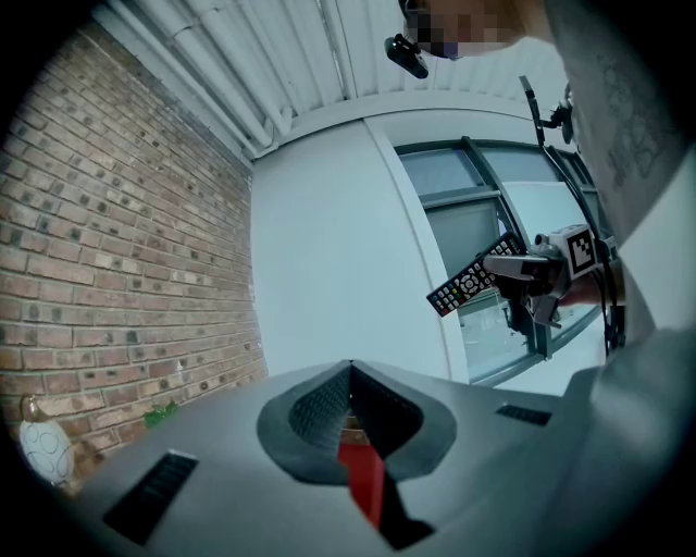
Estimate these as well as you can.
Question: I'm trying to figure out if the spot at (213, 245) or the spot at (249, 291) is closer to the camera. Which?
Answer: The spot at (213, 245).

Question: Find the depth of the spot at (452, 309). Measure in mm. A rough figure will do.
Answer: 253 mm.

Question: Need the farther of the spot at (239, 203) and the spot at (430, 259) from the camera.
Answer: The spot at (239, 203).

